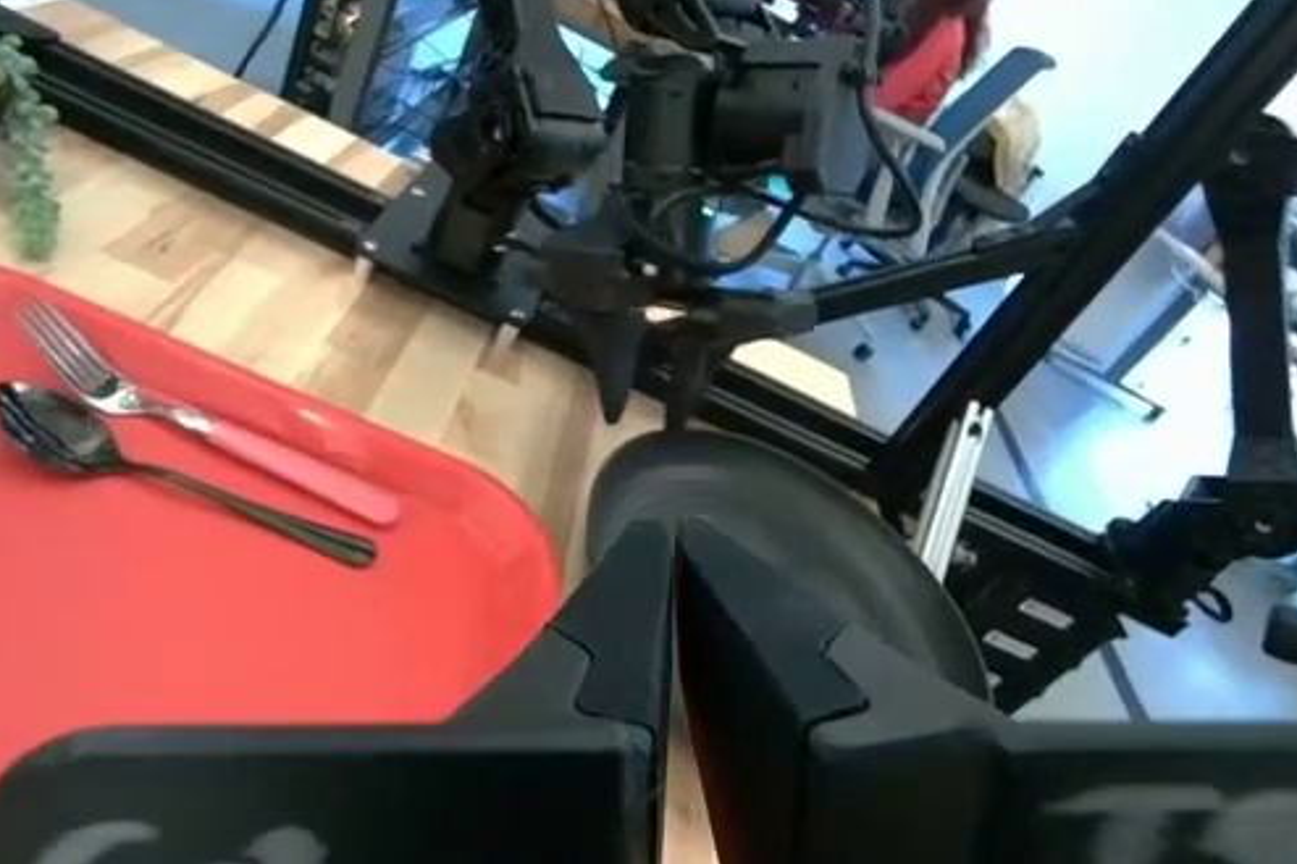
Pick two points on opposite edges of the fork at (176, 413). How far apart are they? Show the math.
True size ≈ 18.9 cm
Edge pixels: (24, 330), (383, 527)
Size in pixels = √((383 - 24)² + (527 - 330)²) = 409 px
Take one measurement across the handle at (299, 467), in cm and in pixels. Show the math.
True size ≈ 10.1 cm
Edge pixels: (207, 422), (398, 516)
Size in pixels = √((398 - 207)² + (516 - 422)²) = 213 px
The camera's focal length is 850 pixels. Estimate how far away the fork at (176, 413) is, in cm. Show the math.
Depth = focal length · true size / size in pixels = 850 · 18.9 / 409 = 39.3 cm
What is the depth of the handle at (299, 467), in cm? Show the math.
Depth = focal length · true size / size in pixels = 850 · 10.1 / 213 = 40.3 cm
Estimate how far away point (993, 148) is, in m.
3.421
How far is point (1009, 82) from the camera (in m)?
2.596
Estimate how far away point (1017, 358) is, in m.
0.566
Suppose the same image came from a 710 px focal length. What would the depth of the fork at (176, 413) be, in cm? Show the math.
Depth = focal length · true size / size in pixels = 710 · 18.9 / 409 = 32.8 cm
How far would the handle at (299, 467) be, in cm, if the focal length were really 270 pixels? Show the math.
Depth = focal length · true size / size in pixels = 270 · 10.1 / 213 = 12.8 cm
